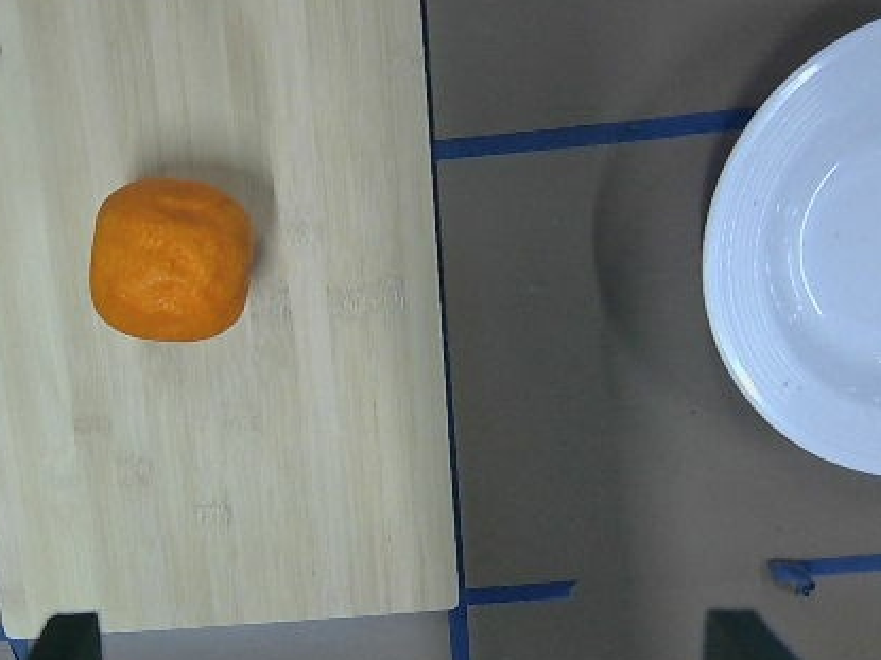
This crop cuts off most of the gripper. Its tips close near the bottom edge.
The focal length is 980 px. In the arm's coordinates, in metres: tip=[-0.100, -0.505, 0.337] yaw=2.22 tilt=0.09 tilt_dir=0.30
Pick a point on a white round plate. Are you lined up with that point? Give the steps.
White round plate: at (848, 238)
Where the gripper would land: (363, 275)
Offset right in the image ≈ 0.234 m
Offset up in the image ≈ 0.017 m
Image right, in the arm's axes = (cos(yaw), sin(yaw)) = (cos(2.22), sin(2.22)) = (-0.605, 0.797)
Image up, in the arm's axes = (-sin(yaw), cos(yaw)) = (-0.797, -0.605)
Move = offset right · image right + offset up · image up = 0.234 · (-0.605, 0.797) + 0.017 · (-0.797, -0.605) = (-0.155, 0.176) m
Target = tip + move = (-0.100, -0.505) + (-0.155, 0.176) = (-0.255, -0.329) m
Distance to move = √((-0.155)² + 0.176²) = 0.235 m
Lined up (within 0.02 m)? 0.235 ≥ 0.02, so no
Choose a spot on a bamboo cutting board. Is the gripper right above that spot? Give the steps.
Bamboo cutting board: at (243, 476)
Where the gripper would land: (363, 275)
Offset right in the image ≈ -0.061 m
Offset up in the image ≈ -0.103 m
Image right, in the arm's axes = (cos(yaw), sin(yaw)) = (cos(2.22), sin(2.22)) = (-0.605, 0.797)
Image up, in the arm's axes = (-sin(yaw), cos(yaw)) = (-0.797, -0.605)
Move = offset right · image right + offset up · image up = -0.061 · (-0.605, 0.797) + (-0.103) · (-0.797, -0.605) = (0.119, 0.014) m
Target = tip + move = (-0.100, -0.505) + (0.119, 0.014) = (0.019, -0.491) m
Distance to move = √(0.119² + 0.014²) = 0.120 m
Lined up (within 0.02 m)? 0.120 ≥ 0.02, so no
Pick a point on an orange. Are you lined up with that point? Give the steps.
Orange: at (173, 249)
Where the gripper would land: (363, 275)
Offset right in the image ≈ -0.082 m
Offset up in the image ≈ 0.023 m
Image right, in the arm's axes = (cos(yaw), sin(yaw)) = (cos(2.22), sin(2.22)) = (-0.605, 0.797)
Image up, in the arm's axes = (-sin(yaw), cos(yaw)) = (-0.797, -0.605)
Move = offset right · image right + offset up · image up = -0.082 · (-0.605, 0.797) + 0.023 · (-0.797, -0.605) = (0.031, -0.079) m
Target = tip + move = (-0.100, -0.505) + (0.031, -0.079) = (-0.069, -0.584) m
Distance to move = √(0.031² + (-0.079)²) = 0.085 m
Lined up (within 0.02 m)? 0.085 ≥ 0.02, so no
